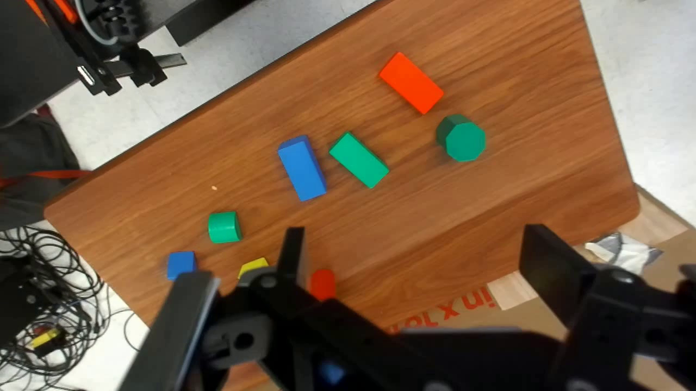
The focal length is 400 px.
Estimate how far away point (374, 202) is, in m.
0.449
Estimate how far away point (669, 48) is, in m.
1.044
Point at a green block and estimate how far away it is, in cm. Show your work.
Pixel: (349, 151)
Endpoints: (337, 140), (380, 179)
Size in pixels = √((380 − 337)² + (179 − 140)²) = 58 px
Actual size ≈ 6.0 cm
Depth = focal length × actual size ÷ size in pixels = 400 × 6.0 ÷ 58 = 41.4 cm
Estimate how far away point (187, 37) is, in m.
1.011
